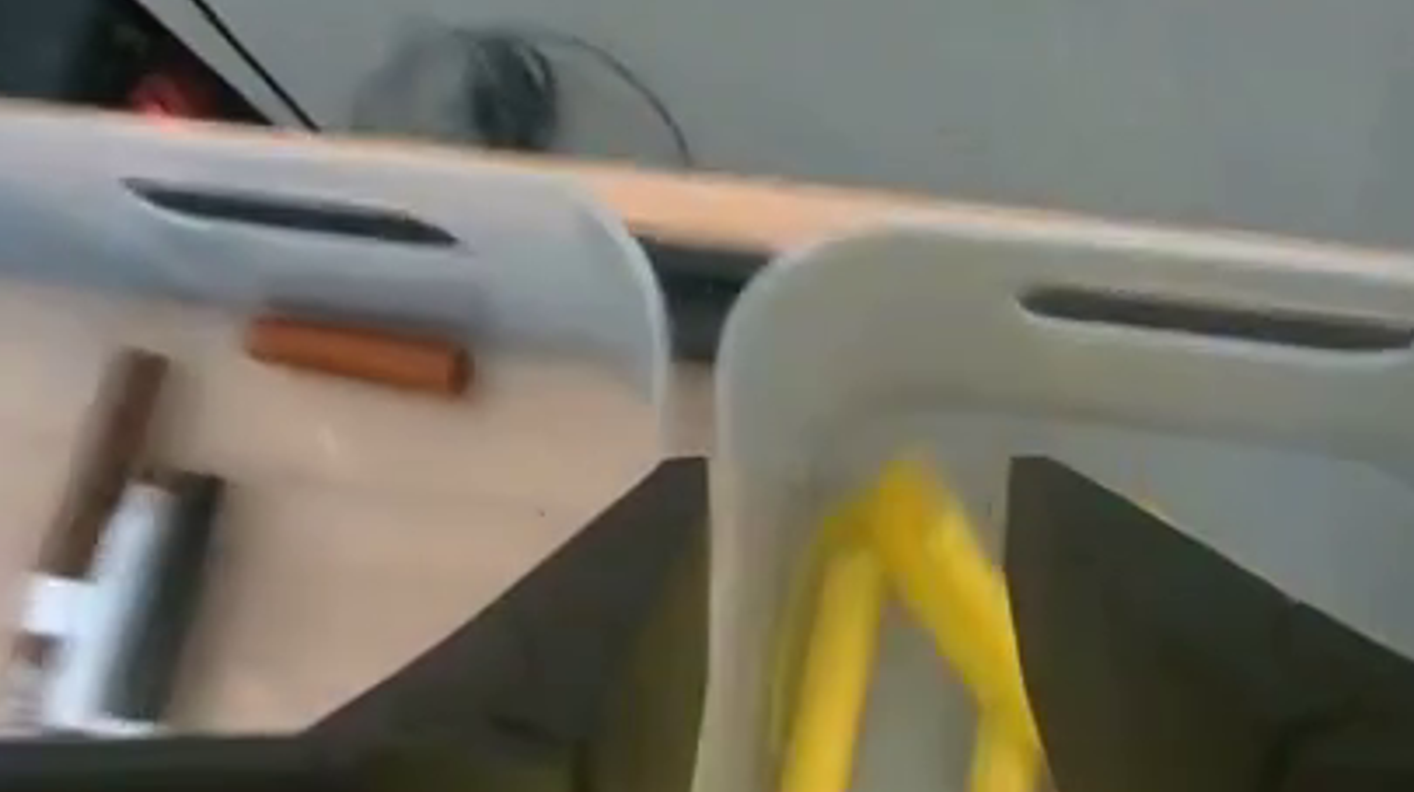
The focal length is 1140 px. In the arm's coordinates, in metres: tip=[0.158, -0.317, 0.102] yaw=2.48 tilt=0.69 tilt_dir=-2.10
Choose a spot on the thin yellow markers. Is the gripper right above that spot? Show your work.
Thin yellow markers: at (839, 640)
Going straight down, the gripper lands at: (877, 589)
Gap right in the picture ≈ -0.007 m
Gap up in the picture ≈ -0.009 m
Picture right, in the arm's axes = (cos(yaw), sin(yaw)) = (cos(2.48), sin(2.48)) = (-0.789, 0.614)
Picture up, in the arm's axes = (-sin(yaw), cos(yaw)) = (-0.614, -0.789)
Move = gap right × picture right + gap up × picture up = -0.007 × (-0.789, 0.614) + (-0.009) × (-0.614, -0.789) = (0.011, 0.003) m
Goal = tip + move = (0.158, -0.317) + (0.011, 0.003) = (0.169, -0.314) m
Length of the move = √(0.011² + 0.003²) = 0.011 m
Lined up (within 0.02 m)? 0.011 < 0.02, so yes
